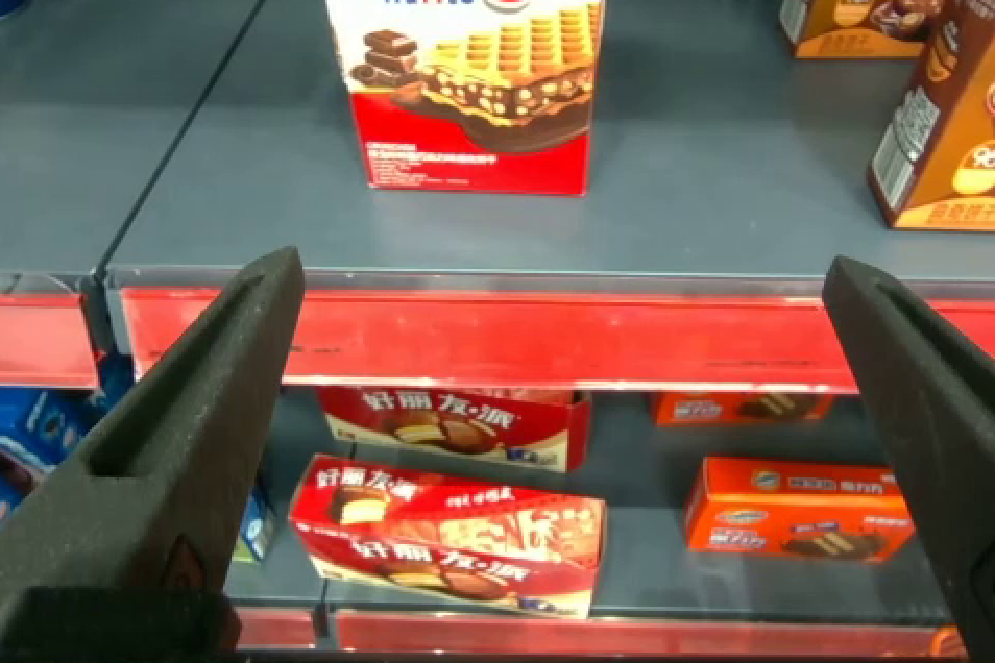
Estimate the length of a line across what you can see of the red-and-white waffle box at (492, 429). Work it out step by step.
Physical size ≈ 26.7 cm
Opposite edges: (329, 426), (588, 431)
Apparent size = √((588 − 329)² + (431 − 426)²) = 259 px
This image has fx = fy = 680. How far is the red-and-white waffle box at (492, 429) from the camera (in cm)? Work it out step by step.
Distance from the camera = focal length × physical size / apparent size = 680 × 26.7 / 259 = 70.1 cm
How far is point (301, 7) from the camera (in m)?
0.445
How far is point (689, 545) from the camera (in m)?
0.642
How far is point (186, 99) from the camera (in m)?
0.377
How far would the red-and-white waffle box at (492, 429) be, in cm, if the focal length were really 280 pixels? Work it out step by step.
Distance from the camera = focal length × physical size / apparent size = 280 × 26.7 / 259 = 28.9 cm
